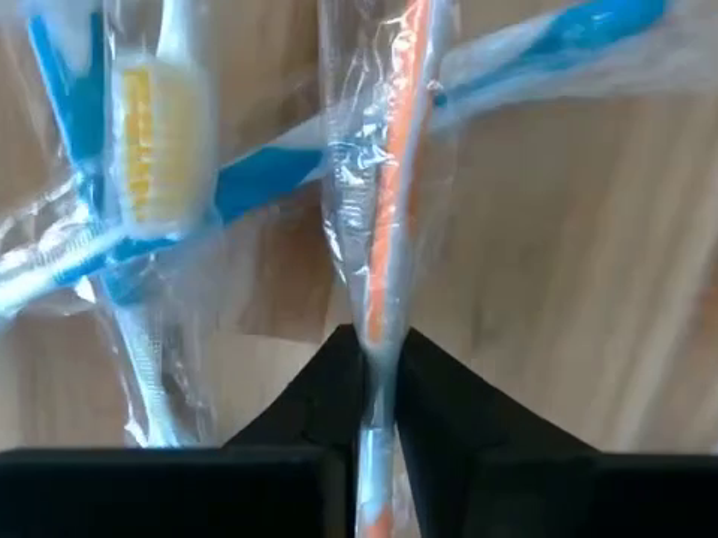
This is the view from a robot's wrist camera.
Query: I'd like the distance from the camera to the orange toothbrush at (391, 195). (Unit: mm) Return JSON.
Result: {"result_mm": 103}
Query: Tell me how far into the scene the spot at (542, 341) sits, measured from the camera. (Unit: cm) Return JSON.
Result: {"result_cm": 12.1}
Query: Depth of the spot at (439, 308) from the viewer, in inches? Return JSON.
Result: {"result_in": 4.6}
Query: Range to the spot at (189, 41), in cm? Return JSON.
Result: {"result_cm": 8.6}
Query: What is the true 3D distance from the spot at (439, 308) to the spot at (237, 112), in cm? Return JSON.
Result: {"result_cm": 6.3}
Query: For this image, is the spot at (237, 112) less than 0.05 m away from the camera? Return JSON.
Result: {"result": false}
